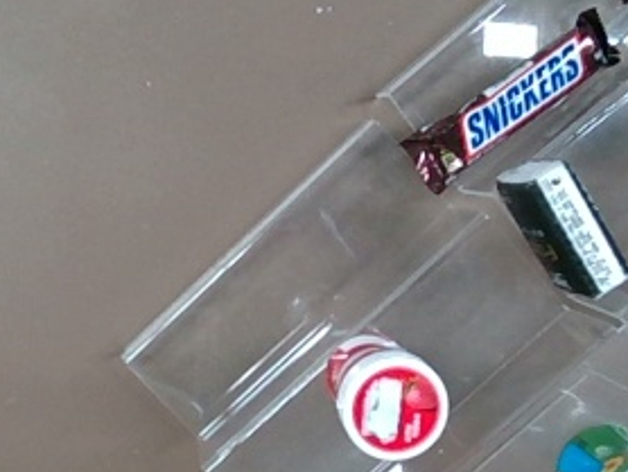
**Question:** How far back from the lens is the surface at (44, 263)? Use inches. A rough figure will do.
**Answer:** around 23 inches

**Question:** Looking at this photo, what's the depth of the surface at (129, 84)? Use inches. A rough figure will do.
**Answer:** around 23 inches

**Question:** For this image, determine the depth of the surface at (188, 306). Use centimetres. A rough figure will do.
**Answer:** around 59 centimetres

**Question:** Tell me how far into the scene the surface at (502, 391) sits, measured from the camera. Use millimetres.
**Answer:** around 610 millimetres

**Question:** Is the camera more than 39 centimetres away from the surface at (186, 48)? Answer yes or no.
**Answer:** yes

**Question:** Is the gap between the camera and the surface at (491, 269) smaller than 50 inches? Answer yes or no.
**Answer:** yes

